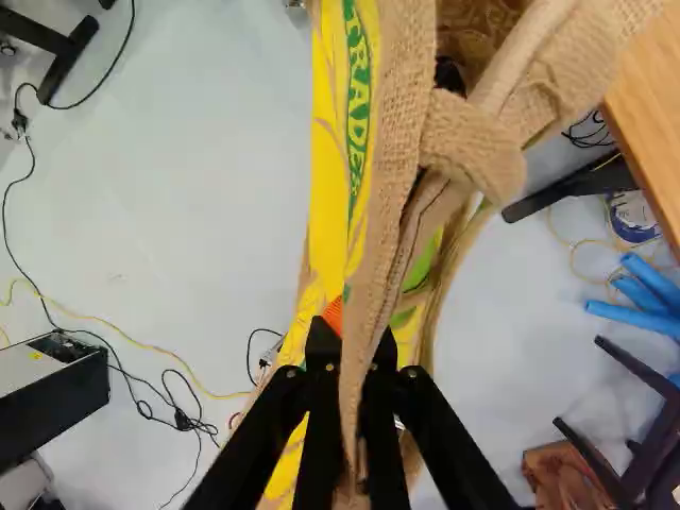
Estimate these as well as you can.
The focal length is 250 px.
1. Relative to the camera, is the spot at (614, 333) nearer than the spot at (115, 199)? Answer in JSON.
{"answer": true}
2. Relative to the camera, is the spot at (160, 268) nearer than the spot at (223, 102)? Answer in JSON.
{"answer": false}
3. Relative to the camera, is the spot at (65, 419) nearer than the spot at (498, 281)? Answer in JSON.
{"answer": false}
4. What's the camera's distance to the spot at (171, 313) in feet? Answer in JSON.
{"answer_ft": 4.8}
